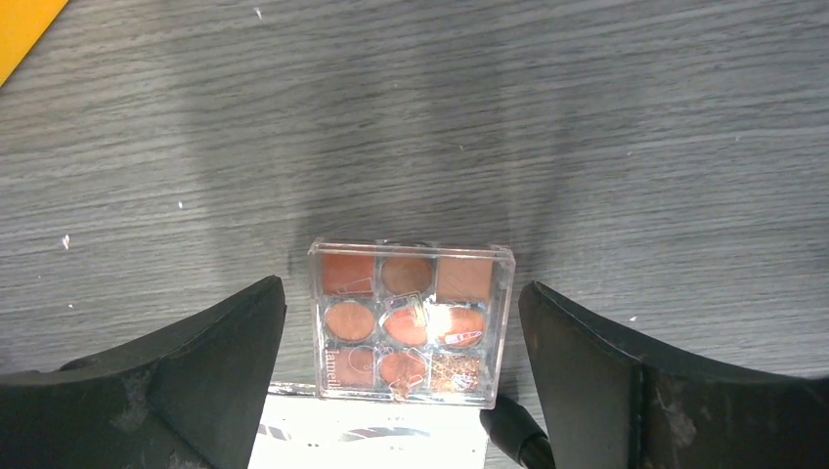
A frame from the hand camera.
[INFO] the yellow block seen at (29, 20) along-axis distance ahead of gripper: 4.3 cm
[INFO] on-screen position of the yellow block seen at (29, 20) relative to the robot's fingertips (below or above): above
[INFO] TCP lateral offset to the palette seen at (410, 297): 0.3 cm right
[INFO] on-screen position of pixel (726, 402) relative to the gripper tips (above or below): below
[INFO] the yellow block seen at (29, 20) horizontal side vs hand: left
